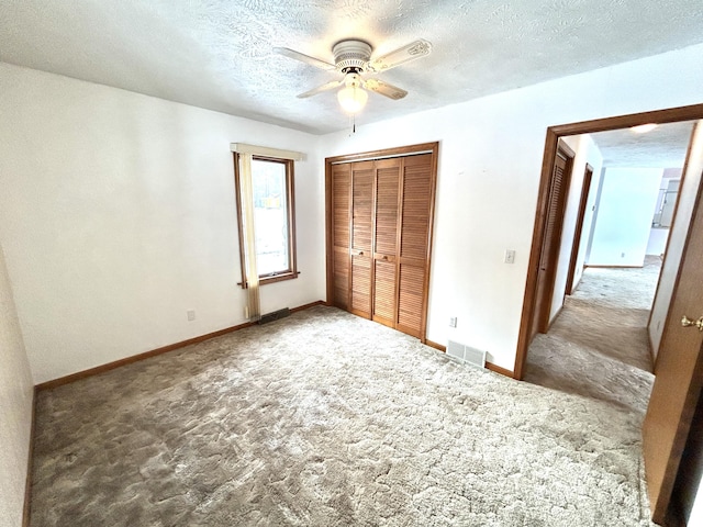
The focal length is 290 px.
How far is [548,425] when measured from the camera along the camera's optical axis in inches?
78.0

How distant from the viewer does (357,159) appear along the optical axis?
348cm

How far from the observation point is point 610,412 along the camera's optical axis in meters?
2.12

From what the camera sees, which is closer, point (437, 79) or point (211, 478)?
point (211, 478)

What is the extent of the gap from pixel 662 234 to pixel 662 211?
791 mm

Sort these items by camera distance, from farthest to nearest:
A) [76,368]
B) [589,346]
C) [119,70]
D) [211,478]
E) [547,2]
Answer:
[589,346] > [76,368] > [119,70] > [211,478] > [547,2]

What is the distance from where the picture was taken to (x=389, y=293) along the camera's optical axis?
3467 mm

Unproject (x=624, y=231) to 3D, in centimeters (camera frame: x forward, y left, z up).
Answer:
(700, -662, 79)

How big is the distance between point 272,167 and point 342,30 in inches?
87.4

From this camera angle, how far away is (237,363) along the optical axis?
8.82 ft

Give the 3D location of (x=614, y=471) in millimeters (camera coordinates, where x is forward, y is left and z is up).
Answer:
(1637, -1492, -1180)

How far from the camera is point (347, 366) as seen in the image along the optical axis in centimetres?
268

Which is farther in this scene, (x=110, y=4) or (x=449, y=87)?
(x=449, y=87)

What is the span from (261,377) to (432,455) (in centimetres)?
148

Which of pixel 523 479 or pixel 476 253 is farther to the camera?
pixel 476 253

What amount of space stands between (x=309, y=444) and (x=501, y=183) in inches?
96.0

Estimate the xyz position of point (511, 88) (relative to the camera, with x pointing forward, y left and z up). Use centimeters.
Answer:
(225, -124, 136)

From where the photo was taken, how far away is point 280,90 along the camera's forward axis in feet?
7.59

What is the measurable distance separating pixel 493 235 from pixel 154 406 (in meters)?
3.01

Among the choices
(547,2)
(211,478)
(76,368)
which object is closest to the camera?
(547,2)

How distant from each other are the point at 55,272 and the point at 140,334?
81cm

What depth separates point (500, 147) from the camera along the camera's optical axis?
240cm

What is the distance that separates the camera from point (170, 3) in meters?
1.33
